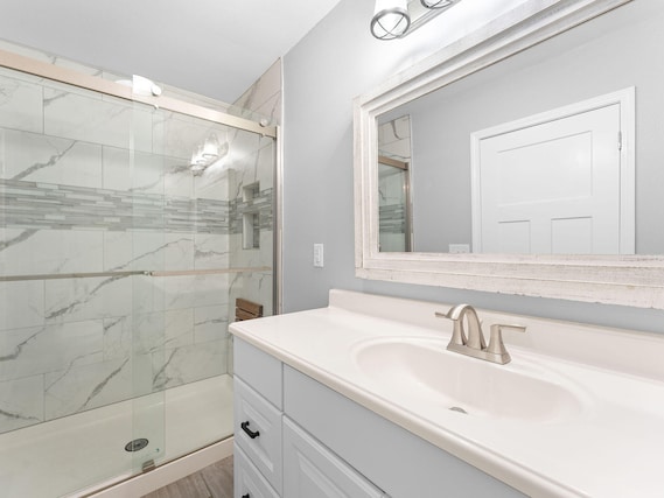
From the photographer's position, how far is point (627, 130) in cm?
68

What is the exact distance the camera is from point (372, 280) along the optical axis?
1.23 meters

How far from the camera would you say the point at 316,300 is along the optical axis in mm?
1509

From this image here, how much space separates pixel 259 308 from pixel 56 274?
3.69 feet

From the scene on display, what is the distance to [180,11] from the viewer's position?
1.36 m

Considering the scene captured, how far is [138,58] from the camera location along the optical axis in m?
1.68

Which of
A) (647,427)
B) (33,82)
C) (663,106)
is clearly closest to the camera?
(647,427)

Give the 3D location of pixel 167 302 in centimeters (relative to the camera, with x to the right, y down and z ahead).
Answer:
(-92, 30, 163)

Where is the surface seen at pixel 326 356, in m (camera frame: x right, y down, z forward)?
(-0.02, 0.27, 0.74)

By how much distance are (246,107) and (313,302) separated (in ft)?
4.86

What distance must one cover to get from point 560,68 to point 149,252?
1.74 m

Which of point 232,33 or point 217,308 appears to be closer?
point 232,33

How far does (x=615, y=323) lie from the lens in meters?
0.71

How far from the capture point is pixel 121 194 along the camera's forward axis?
1.71 meters

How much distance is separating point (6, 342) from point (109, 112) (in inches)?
51.9

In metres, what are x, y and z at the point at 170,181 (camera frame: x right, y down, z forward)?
(-0.88, -0.37, 1.59)

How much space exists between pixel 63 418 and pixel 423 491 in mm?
2005

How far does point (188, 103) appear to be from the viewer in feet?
4.98

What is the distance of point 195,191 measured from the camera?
1.75m

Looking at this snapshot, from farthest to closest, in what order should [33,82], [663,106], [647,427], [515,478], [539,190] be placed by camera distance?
[33,82], [539,190], [663,106], [647,427], [515,478]

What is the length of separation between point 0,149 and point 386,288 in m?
1.98

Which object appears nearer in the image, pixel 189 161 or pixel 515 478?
pixel 515 478
